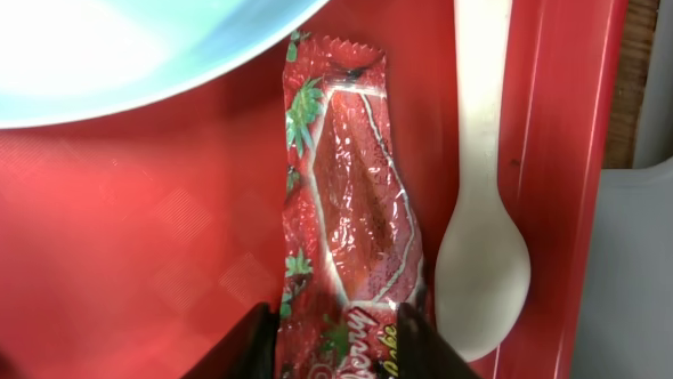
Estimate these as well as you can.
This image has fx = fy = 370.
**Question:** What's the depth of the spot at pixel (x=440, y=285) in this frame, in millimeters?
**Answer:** 107 millimeters

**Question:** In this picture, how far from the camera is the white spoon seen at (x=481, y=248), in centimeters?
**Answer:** 10.8 centimeters

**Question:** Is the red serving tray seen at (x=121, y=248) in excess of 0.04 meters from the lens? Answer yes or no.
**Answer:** yes

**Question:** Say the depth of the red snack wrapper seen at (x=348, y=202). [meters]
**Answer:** 0.095 meters

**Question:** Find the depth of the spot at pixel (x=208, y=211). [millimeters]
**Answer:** 96 millimeters

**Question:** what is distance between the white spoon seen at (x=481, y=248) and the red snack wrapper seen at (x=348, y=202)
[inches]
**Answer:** 1.7 inches

